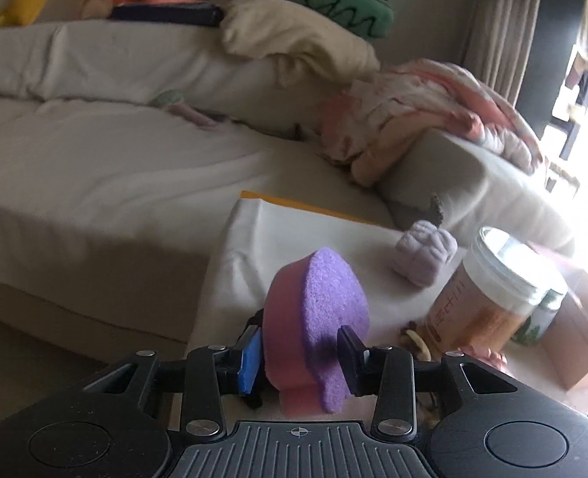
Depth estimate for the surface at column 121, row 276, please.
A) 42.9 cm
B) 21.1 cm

A) 42.9 cm

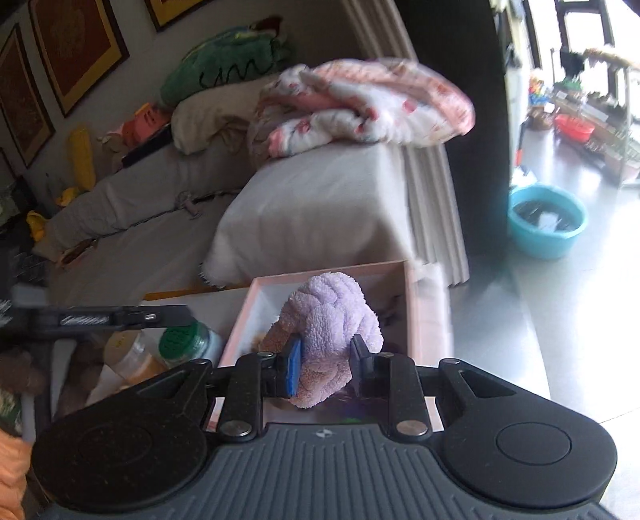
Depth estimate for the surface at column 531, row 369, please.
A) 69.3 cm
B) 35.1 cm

A) 69.3 cm

